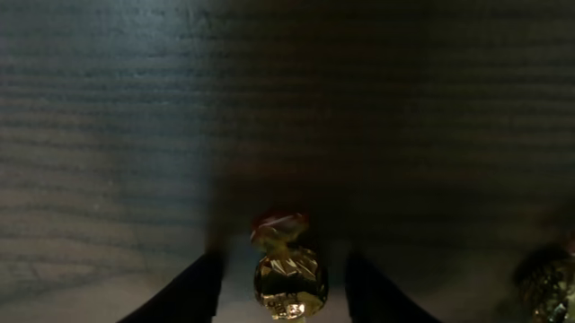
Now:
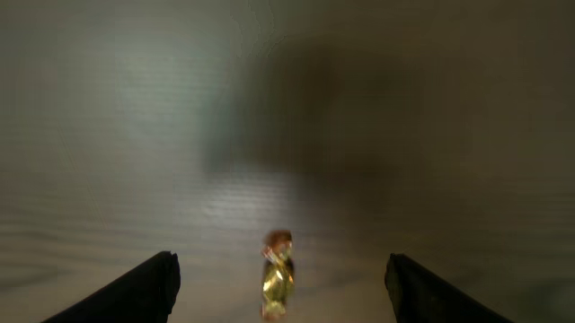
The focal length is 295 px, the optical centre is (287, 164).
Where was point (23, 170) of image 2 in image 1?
out of view
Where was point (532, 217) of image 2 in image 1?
out of view
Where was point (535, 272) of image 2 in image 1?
out of view
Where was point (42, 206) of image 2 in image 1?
out of view
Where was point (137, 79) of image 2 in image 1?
out of view
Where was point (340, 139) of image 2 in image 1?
out of view
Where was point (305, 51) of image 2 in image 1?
out of view
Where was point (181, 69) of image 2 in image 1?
out of view
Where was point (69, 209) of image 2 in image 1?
out of view
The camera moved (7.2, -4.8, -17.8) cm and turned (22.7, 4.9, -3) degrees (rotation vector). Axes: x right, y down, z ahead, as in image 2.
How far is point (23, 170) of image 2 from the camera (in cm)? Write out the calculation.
Same point in image 1: out of view, so can't triangulate
Depth ≈ 23.5 cm
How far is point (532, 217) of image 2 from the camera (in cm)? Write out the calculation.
Same point in image 1: out of view, so can't triangulate
Depth ≈ 25.7 cm
